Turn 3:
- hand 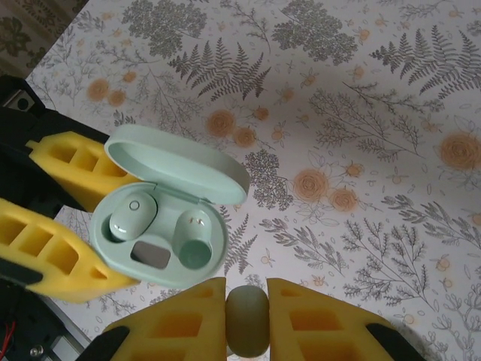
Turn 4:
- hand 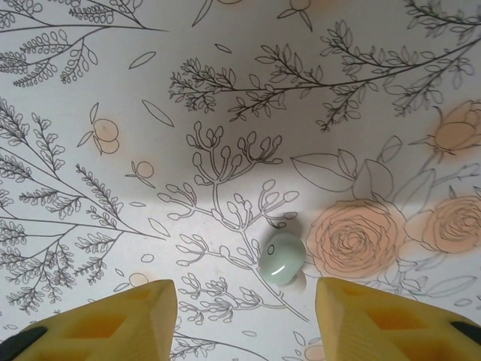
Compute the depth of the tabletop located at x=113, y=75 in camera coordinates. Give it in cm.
10.3cm from the camera.
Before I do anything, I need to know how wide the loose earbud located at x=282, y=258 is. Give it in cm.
Around 1.7cm across.
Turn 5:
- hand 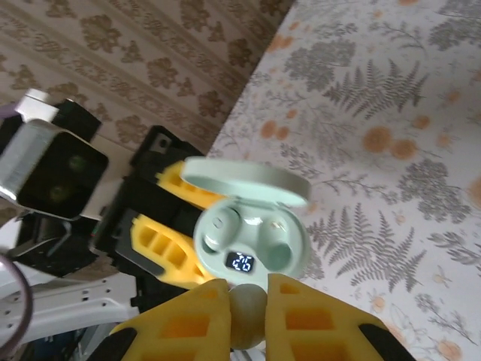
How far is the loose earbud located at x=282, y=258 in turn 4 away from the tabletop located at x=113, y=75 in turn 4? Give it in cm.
Somewhere around 9.1cm.
